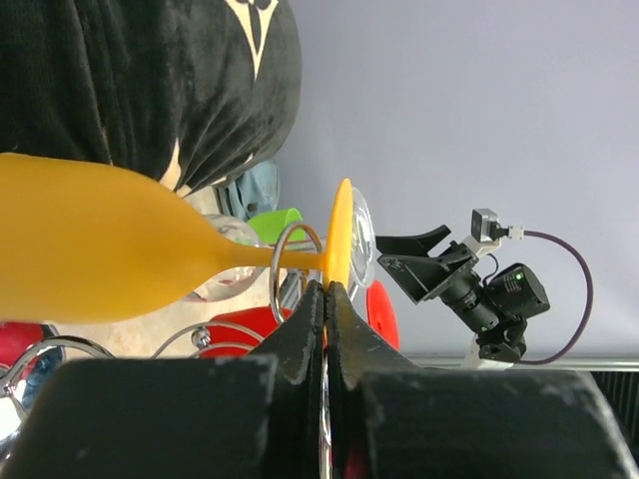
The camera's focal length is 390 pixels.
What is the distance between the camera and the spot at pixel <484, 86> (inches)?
30.3
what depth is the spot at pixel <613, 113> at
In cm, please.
73.9
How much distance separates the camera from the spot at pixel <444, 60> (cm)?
76.7
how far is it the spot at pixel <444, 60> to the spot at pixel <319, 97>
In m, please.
0.266
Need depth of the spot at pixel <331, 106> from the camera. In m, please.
0.854
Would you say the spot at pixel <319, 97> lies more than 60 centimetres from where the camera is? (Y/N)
Y
